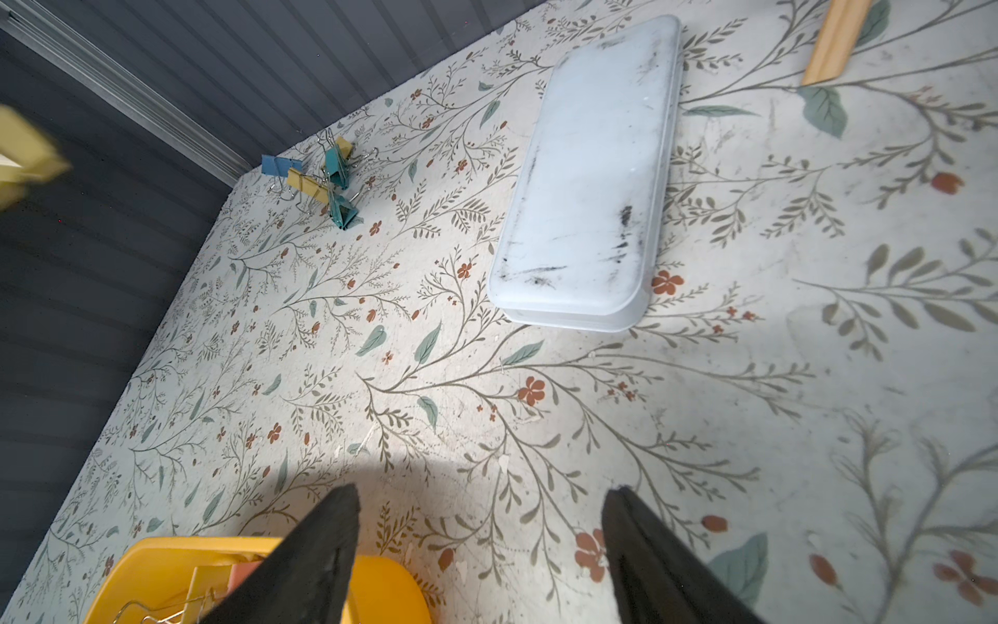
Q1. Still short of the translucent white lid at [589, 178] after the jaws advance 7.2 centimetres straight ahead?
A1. Yep.

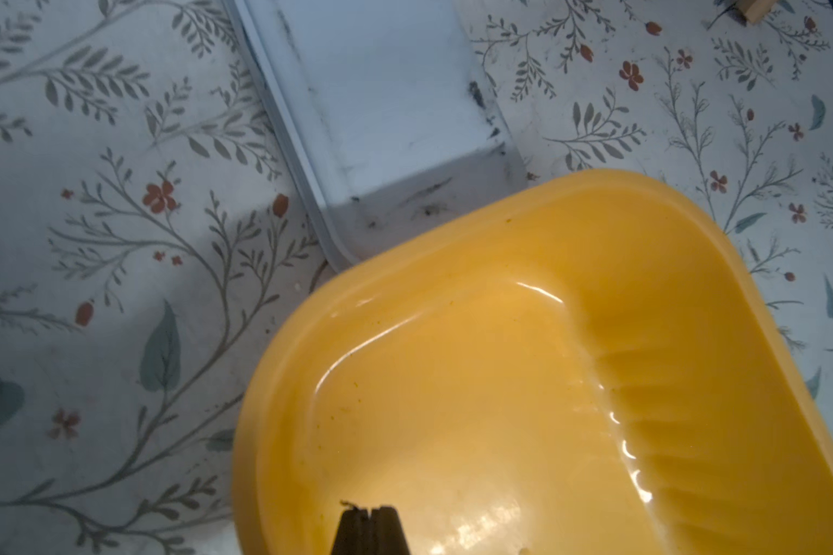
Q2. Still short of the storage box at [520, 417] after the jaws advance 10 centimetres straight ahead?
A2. Nope.

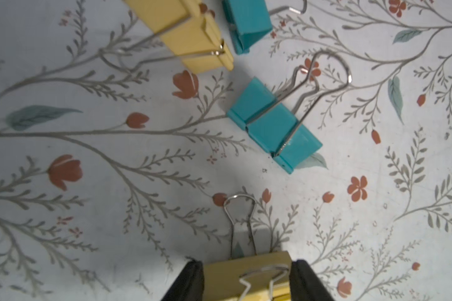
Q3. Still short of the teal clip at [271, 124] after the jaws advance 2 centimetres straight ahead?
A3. Yep.

